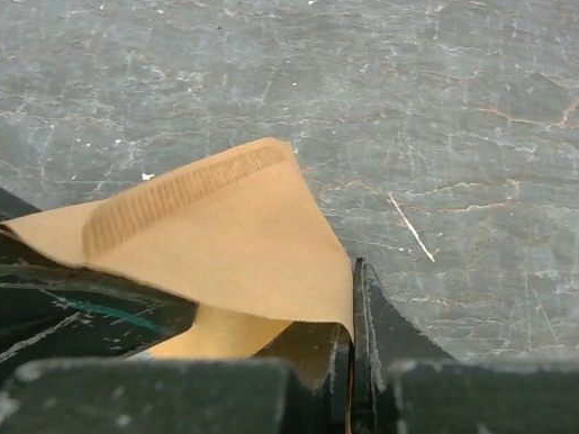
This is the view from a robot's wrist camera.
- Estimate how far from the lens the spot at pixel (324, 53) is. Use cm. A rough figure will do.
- approximately 46 centimetres
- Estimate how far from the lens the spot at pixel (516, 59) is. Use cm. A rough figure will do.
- approximately 44 centimetres
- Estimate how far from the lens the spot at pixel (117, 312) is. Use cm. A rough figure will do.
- approximately 12 centimetres
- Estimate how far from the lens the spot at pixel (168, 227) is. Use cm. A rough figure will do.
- approximately 12 centimetres
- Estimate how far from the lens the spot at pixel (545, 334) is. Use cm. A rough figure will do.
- approximately 35 centimetres
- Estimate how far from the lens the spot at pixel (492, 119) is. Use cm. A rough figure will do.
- approximately 42 centimetres
